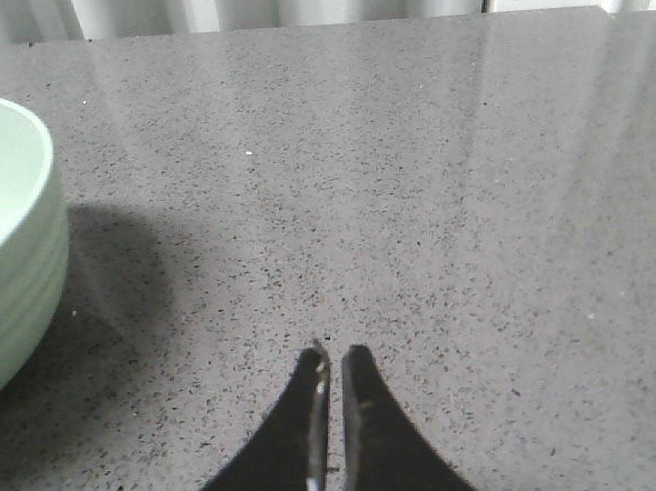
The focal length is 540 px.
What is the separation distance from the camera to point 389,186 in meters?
0.364

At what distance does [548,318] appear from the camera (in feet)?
0.892

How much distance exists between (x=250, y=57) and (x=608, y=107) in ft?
1.070

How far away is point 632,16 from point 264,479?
64.5 centimetres

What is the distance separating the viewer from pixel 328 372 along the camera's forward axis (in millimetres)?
99

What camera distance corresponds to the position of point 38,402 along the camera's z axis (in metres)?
0.251

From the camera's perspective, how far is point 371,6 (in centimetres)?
59.9

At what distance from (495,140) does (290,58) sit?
0.235 m

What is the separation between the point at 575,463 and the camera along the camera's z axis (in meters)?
0.217

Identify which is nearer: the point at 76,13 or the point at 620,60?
the point at 620,60

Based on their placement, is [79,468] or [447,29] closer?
[79,468]

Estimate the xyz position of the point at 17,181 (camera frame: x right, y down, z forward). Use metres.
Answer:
(-0.156, -0.032, 0.276)

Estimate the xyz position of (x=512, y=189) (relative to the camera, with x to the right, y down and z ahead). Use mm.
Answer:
(119, -36, 353)

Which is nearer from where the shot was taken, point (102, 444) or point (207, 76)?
point (102, 444)

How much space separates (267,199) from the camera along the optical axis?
14.19 inches

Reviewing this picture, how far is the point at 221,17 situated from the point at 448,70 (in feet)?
0.880

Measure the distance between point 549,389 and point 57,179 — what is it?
9.04 inches

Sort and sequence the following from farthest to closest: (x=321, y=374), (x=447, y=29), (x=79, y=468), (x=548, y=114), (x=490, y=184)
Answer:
(x=447, y=29), (x=548, y=114), (x=490, y=184), (x=79, y=468), (x=321, y=374)

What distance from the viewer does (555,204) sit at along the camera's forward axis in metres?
0.339

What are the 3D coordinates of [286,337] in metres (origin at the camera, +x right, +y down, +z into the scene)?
(-0.021, 0.046, 0.273)

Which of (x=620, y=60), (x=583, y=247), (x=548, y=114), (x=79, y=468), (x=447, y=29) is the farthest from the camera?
(x=447, y=29)

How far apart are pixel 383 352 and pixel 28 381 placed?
0.553 feet

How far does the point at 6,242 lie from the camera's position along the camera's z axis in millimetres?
186
